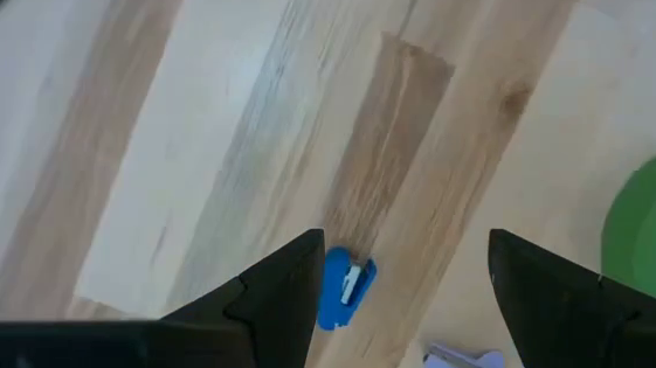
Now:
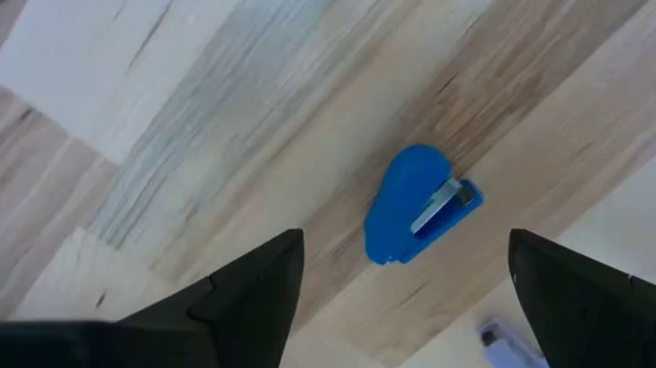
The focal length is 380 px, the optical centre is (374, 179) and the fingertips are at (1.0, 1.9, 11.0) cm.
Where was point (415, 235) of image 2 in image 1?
[346, 304]
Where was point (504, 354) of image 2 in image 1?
[440, 366]
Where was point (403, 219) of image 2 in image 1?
[335, 297]
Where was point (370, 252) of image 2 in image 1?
[324, 325]
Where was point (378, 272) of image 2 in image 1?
[339, 337]
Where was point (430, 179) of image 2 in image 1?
[341, 269]
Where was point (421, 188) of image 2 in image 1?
[340, 274]
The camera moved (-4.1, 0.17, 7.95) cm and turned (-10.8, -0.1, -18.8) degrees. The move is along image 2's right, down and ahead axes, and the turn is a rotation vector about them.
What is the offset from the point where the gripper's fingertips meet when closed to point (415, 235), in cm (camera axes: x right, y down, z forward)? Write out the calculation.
Match in image 1: (346, 304)
Lens distortion: small
With the camera's turn undone = (346, 304) rotated by (10.8, 0.1, 18.8) degrees = (322, 215)
Disparity in x = 322 - 415 = -93 px
Pixels from centre = 322 - 374 = -52 px
Depth = (focal length * move right - pixels from centre * move ahead) / disparity = (380 * (-4.1) - (-52) * 7.95) / (-93) = (-1558 - (-413.4)) / (-93) = -1144.6 / (-93) = 12.3 cm
Right of the camera = (x - centre x) * depth / focal length = (415 - 374) * 12.3 / 380 = 1.3 cm
Down from the camera = (y - centre y) * depth / focal length = (235 - 179) * 12.3 / 380 = 1.8 cm
Offset = (right, down, depth) - fingertips = (1.3, 1.8, 12.3) - (1.0, 1.9, 11.0) = (0.3, -0.1, 1.3) cm
Would the fingertips close on that exact spot? maybe
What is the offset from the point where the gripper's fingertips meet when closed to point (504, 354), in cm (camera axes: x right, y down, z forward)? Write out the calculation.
Match in image 1: (440, 366)
Lens distortion: small
With the camera's turn undone = (440, 366) rotated by (10.8, 0.1, 18.8) degrees = (388, 295)
Disparity in x = 388 - 504 = -116 px
Pixels from centre = 388 - 374 = 14 px
Depth = (focal length * move right - pixels from centre * move ahead) / disparity = (380 * (-4.1) - 14 * 7.95) / (-116) = (-1558 - 111.3) / (-116) = -1669.3 / (-116) = 14.4 cm
Right of the camera = (x - centre x) * depth / focal length = (504 - 374) * 14.4 / 380 = 4.9 cm
Down from the camera = (y - centre y) * depth / focal length = (354 - 179) * 14.4 / 380 = 6.6 cm
Offset = (right, down, depth) - fingertips = (4.9, 6.6, 14.4) - (1.0, 1.9, 11.0) = (3.9, 4.7, 3.4) cm
Would the fingertips close on that exact spot? no
